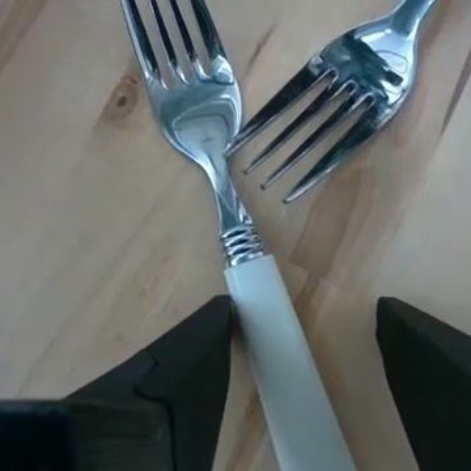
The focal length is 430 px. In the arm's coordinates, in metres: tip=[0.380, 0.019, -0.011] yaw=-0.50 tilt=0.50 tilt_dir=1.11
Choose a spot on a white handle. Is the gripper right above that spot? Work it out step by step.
White handle: pixel (309, 442)
Spot straight below the gripper: (307, 313)
Error right in the image: about 0.000 m
Error up in the image: about -0.029 m
Image right, in the arm's axes = (cos(yaw), sin(yaw)) = (cos(-0.50), sin(-0.50)) = (0.878, -0.479)
Image up, in the arm's axes = (-sin(yaw), cos(yaw)) = (0.479, 0.878)
Move = error right * image right + error up * image up = 0.000 * (0.878, -0.479) + (-0.029) * (0.479, 0.878) = (-0.014, -0.025) m
Target = tip + move = (0.380, 0.019) + (-0.014, -0.025) = (0.366, -0.006) m
Length of the move = sqrt((-0.014)^2 + (-0.025)^2) = 0.029 m
Lined up (within 0.02 m)? 0.029 >= 0.02, so no
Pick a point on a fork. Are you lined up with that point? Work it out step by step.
Fork: pixel (364, 63)
Spot straight below the gripper: (307, 313)
Error right in the image: about 0.016 m
Error up in the image: about 0.065 m
Image right, in the arm's axes = (cos(yaw), sin(yaw)) = (cos(-0.50), sin(-0.50)) = (0.878, -0.479)
Image up, in the arm's axes = (-sin(yaw), cos(yaw)) = (0.479, 0.878)
Move = error right * image right + error up * image up = 0.016 * (0.878, -0.479) + 0.065 * (0.479, 0.878) = (0.045, 0.049) m
Target = tip + move = (0.380, 0.019) + (0.045, 0.049) = (0.425, 0.068) m
Length of the move = sqrt(0.045^2 + 0.049^2) = 0.067 m
Lined up (within 0.02 m)? 0.067 >= 0.02, so no
